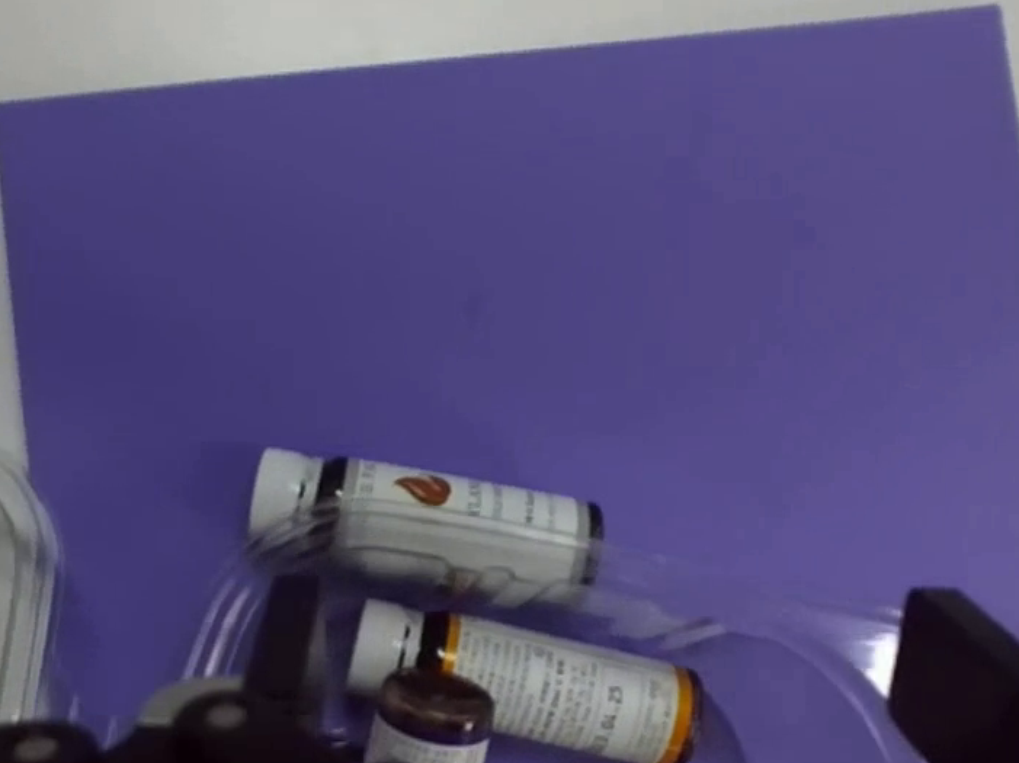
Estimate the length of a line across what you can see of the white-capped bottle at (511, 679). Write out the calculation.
Real span ≈ 7.7 cm
Opposite edges: (354, 643), (700, 724)
Span in the image = sqrt((700 - 354)^2 + (724 - 643)^2) = 355 px
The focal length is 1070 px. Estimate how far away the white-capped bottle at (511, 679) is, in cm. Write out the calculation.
Distance = focal length * real span / span in the image = 1070 * 7.7 / 355 = 23.2 cm
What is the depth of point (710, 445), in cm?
26.3
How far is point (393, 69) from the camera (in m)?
0.267
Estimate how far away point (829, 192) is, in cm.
27.1
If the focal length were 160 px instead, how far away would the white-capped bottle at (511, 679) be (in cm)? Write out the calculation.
Distance = focal length * real span / span in the image = 160 * 7.7 / 355 = 3.5 cm
